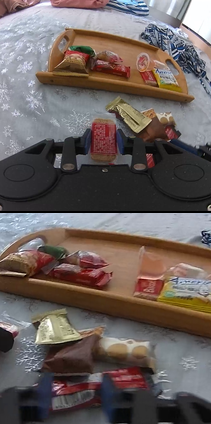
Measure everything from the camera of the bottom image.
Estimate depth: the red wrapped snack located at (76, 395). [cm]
Approximately 16.3 centimetres.
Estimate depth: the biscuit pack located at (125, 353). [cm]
Approximately 20.0 centimetres.
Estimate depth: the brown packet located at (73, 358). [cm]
Approximately 17.3 centimetres.
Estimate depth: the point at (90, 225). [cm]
Approximately 61.1 centimetres.
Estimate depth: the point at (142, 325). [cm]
Approximately 25.9 centimetres.
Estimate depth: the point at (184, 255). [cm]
Approximately 42.6 centimetres.
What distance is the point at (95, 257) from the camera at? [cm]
Approximately 33.6 centimetres.
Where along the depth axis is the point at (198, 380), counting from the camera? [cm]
Approximately 19.6 centimetres.
